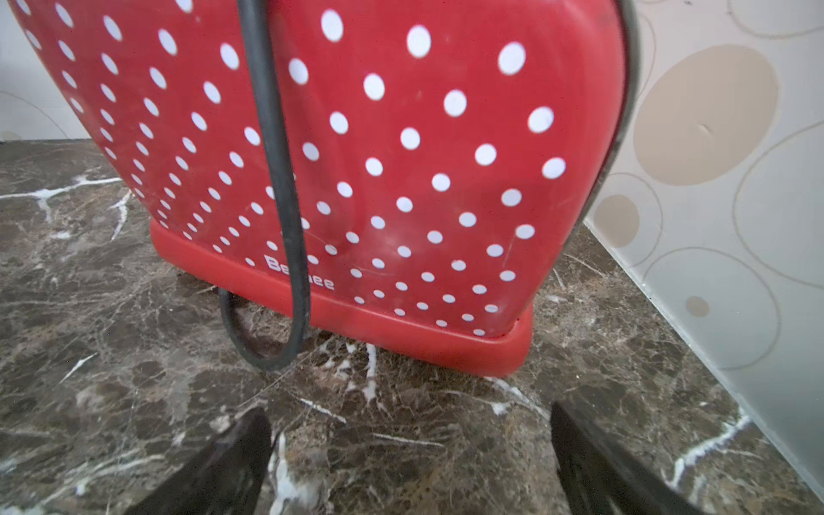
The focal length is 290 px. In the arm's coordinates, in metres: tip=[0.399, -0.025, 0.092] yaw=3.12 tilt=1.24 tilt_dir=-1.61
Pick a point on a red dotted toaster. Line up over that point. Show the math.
Red dotted toaster: pixel (378, 156)
Where the gripper would land: (400, 473)
Offset right in the image ~ -0.016 m
Offset up in the image ~ 0.060 m
Image right, in the arm's axes = (cos(yaw), sin(yaw)) = (cos(3.12), sin(3.12)) = (-1.000, 0.022)
Image up, in the arm's axes = (-sin(yaw), cos(yaw)) = (-0.022, -1.000)
Move = offset right * image right + offset up * image up = -0.016 * (-1.000, 0.022) + 0.060 * (-0.022, -1.000) = (0.015, -0.060) m
Target = tip + move = (0.399, -0.025) + (0.015, -0.060) = (0.414, -0.085) m
Distance to move = sqrt(0.015**2 + (-0.060)**2) = 0.062 m
Lined up already (within 0.02 m)? 0.062 >= 0.02, so no
